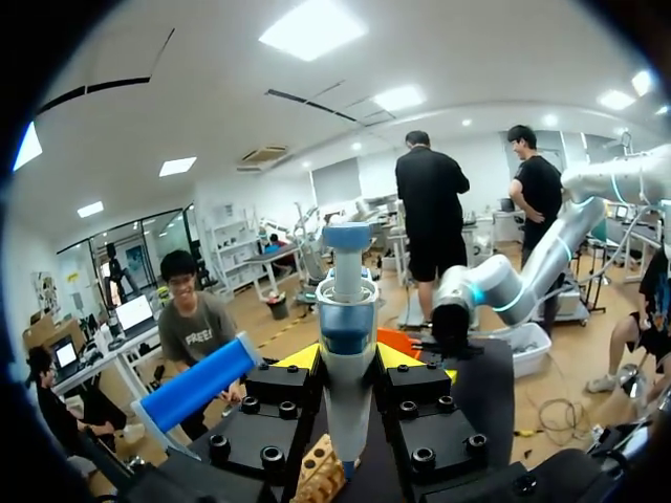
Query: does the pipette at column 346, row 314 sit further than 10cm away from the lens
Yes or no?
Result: no
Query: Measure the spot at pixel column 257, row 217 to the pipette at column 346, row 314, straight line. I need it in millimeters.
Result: 5482mm
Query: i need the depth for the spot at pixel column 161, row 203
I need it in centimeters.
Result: 395.7cm
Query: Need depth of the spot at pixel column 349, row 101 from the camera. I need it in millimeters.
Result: 2317mm
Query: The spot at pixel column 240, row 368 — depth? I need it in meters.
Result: 0.376m
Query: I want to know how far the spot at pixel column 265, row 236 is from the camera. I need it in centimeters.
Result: 293.1cm
